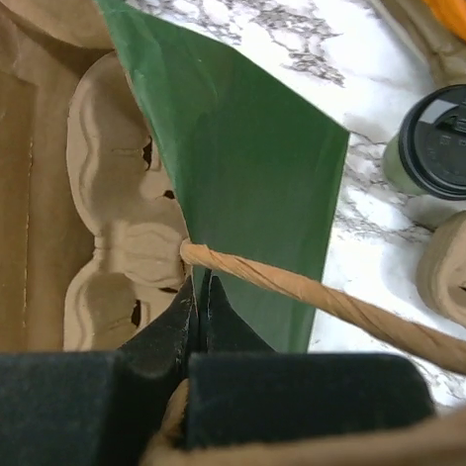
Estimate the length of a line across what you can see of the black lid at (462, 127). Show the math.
Actual size: about 8.6 cm
Edge pixels: (462, 85), (462, 199)
Size in pixels = 199 - 85 = 114 px
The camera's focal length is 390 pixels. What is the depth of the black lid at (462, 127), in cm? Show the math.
Depth = focal length * actual size / size in pixels = 390 * 8.6 / 114 = 29.4 cm
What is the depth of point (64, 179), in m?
0.210
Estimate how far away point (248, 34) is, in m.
0.426
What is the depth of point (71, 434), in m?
0.030
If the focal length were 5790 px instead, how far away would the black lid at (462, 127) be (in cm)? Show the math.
Depth = focal length * actual size / size in pixels = 5790 * 8.6 / 114 = 436.8 cm
